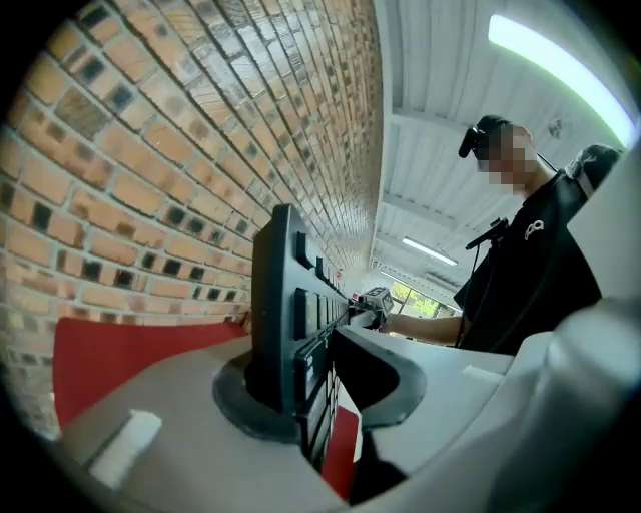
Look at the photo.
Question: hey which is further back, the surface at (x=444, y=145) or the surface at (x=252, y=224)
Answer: The surface at (x=444, y=145), by depth.

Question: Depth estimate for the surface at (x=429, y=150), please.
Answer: The depth is 1.38 meters.

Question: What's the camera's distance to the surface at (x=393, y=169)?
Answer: Approximately 2.00 meters.

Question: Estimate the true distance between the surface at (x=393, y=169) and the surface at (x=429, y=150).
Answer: Looks like 0.65 meters.

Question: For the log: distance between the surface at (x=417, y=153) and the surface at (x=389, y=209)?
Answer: 1.53 meters or so.

